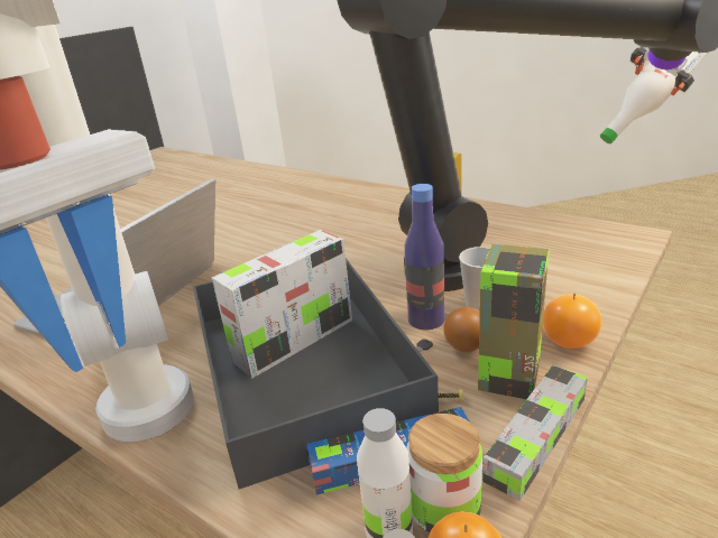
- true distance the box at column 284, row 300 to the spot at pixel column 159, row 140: 140.3 cm
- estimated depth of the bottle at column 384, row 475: 51.9 cm
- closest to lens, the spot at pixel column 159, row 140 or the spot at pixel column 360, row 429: The spot at pixel column 360, row 429
